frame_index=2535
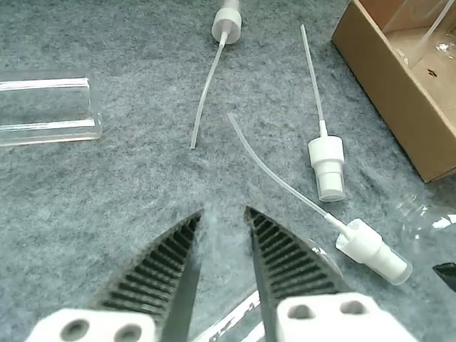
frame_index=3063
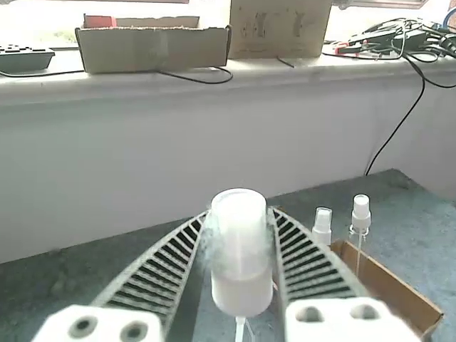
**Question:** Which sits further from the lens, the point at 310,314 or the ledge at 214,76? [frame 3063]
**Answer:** ledge at 214,76

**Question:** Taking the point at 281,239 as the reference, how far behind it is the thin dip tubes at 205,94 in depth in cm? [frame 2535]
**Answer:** 11.3

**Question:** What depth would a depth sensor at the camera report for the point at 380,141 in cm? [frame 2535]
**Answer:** 25.2

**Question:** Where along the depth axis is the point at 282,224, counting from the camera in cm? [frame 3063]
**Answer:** 11.9

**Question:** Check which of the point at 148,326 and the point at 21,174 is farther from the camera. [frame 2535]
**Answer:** point at 21,174

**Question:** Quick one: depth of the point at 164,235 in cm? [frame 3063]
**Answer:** 55.0

